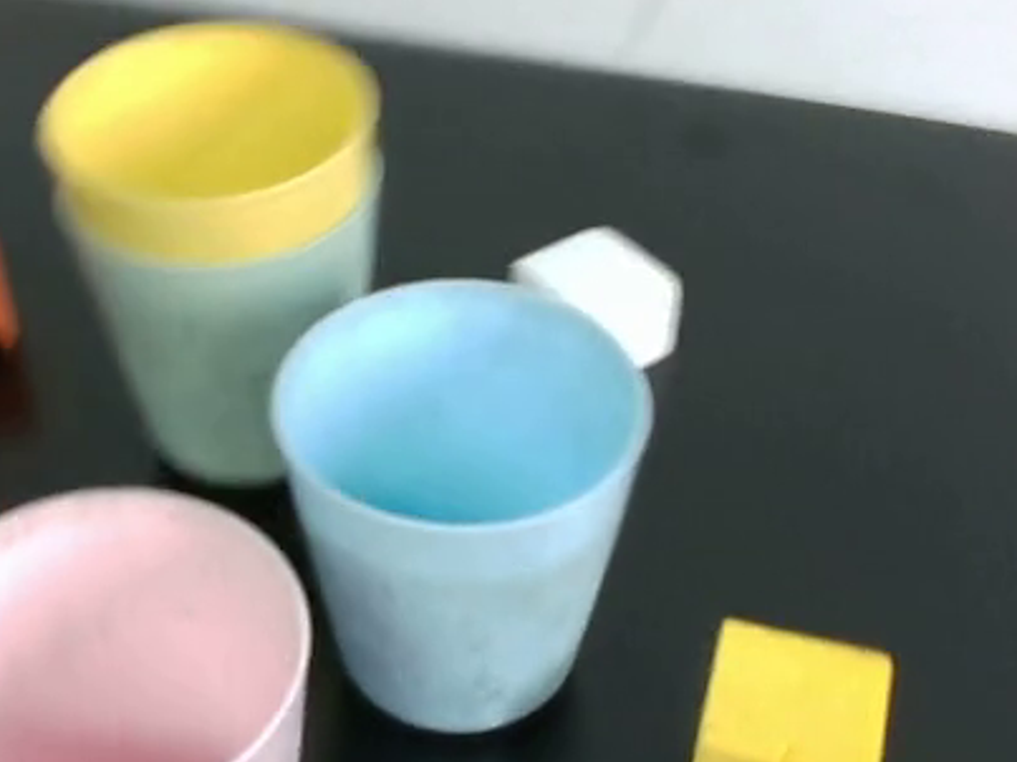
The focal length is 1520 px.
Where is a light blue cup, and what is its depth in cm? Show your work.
Position in the image: (463, 498)
Opposite edges: (424, 283), (546, 702)
Size in the image = √((546 − 424)² + (702 − 283)²) = 436 px
True size ≈ 10.2 cm
Distance = focal length × true size / size in the image = 1520 × 10.2 / 436 = 35.6 cm
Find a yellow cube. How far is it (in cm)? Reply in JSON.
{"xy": [788, 745], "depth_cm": 31.4}
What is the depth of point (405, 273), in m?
0.489
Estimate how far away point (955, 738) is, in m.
0.350
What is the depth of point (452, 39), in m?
0.598
